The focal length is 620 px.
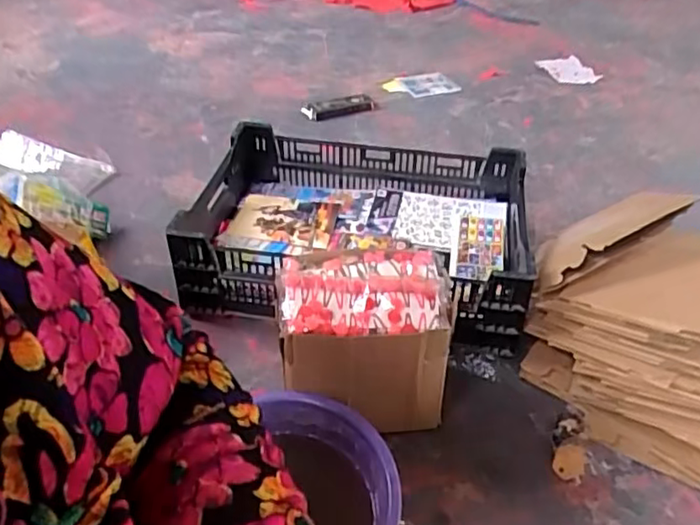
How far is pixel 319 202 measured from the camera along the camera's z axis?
4.286ft

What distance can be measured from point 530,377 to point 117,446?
2.831 ft

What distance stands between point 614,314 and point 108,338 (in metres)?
0.818

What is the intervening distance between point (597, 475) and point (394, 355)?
34.6 centimetres

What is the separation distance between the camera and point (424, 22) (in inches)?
84.15

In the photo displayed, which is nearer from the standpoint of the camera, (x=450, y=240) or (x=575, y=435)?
(x=575, y=435)

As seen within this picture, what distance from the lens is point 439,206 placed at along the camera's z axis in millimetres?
1277

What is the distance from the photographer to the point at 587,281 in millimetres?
974

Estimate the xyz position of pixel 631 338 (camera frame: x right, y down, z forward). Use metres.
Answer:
(0.412, 0.110, 0.895)

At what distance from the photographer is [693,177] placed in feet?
4.854

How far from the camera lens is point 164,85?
1998mm

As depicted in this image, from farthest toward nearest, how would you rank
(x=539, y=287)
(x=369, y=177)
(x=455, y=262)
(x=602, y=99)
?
(x=602, y=99), (x=369, y=177), (x=455, y=262), (x=539, y=287)

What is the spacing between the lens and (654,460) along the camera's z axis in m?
0.909

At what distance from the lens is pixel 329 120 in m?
1.684

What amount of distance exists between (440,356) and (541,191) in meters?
0.782

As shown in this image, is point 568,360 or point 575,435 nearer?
point 575,435

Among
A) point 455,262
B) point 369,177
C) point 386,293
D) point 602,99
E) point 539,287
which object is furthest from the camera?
point 602,99

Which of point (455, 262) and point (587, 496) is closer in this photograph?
point (587, 496)

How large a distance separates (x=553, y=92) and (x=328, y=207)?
100.8cm

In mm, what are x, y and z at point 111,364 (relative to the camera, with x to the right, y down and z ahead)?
(-98, 42, 259)

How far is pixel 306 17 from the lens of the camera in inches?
101.65

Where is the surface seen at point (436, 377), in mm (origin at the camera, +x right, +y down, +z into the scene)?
(124, 163, 882)

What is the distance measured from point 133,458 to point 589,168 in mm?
1495
